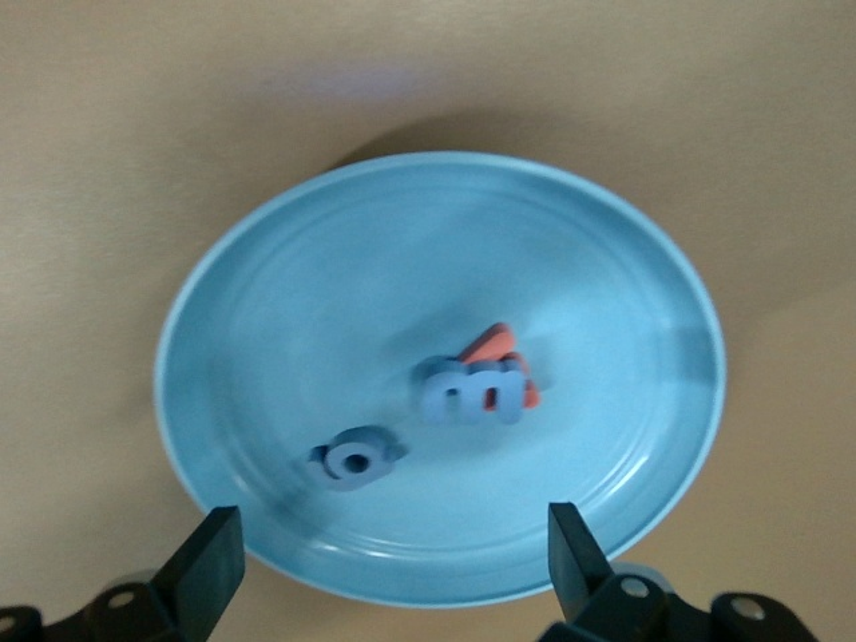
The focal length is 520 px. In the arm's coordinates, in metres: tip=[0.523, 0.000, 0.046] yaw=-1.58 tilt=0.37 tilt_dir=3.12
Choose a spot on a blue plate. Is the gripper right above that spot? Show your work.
Blue plate: at (381, 264)
Spot straight below the gripper: (402, 416)
Offset right in the picture ≈ -0.005 m
Offset up in the picture ≈ 0.066 m
Picture right, in the arm's axes = (cos(yaw), sin(yaw)) = (cos(-1.58), sin(-1.58)) = (-0.009, -1.000)
Picture up, in the arm's axes = (-sin(yaw), cos(yaw)) = (1.000, -0.009)
Move = offset right × picture right + offset up × picture up = -0.005 × (-0.009, -1.000) + 0.066 × (1.000, -0.009) = (0.066, 0.004) m
Target = tip + move = (0.523, 0.000) + (0.066, 0.004) = (0.589, 0.004) m
Length of the move = √(0.066² + 0.004²) = 0.066 m
Lined up (within 0.02 m)? 0.066 ≥ 0.02, so no
